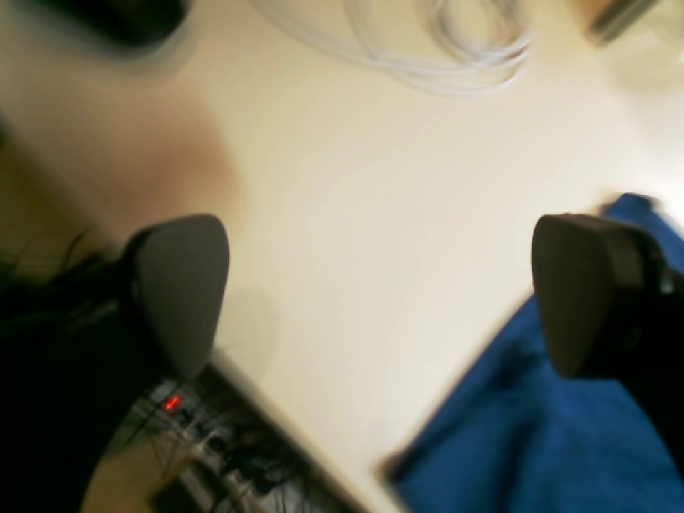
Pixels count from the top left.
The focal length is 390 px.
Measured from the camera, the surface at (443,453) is 218 mm away.
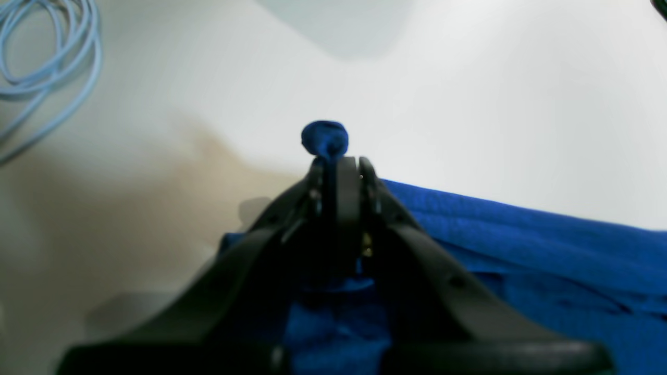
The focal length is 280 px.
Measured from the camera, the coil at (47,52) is 194 mm away.
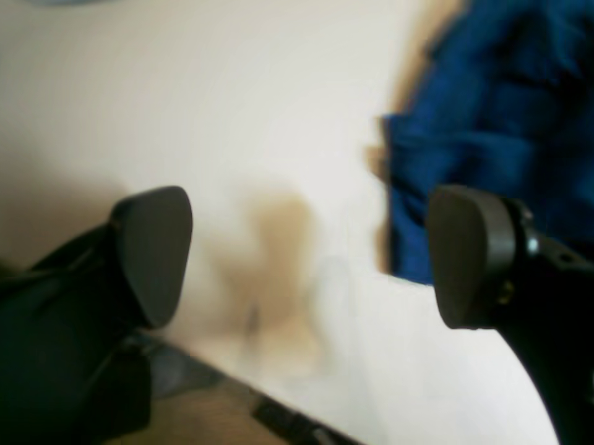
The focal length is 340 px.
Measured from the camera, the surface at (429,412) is 157 mm away.
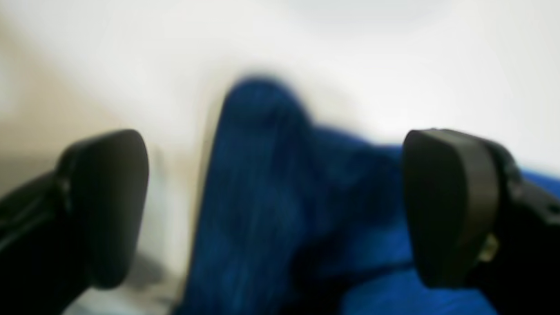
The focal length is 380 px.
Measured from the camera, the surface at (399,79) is 137 mm away.
